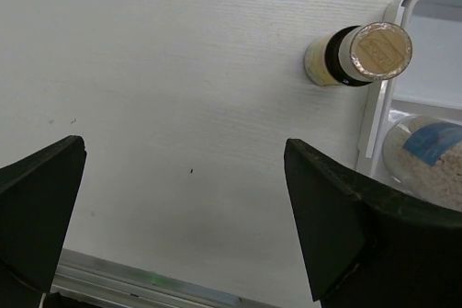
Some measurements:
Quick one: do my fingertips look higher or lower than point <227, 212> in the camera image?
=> higher
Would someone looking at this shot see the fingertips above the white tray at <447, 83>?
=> no
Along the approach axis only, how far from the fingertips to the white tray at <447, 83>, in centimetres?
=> approx. 11.8 cm
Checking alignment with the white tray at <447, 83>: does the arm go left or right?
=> right
